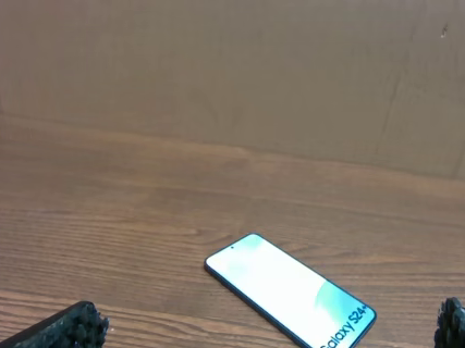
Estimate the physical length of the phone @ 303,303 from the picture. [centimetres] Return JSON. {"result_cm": 16}
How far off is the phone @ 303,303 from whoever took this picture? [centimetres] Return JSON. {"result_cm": 32}
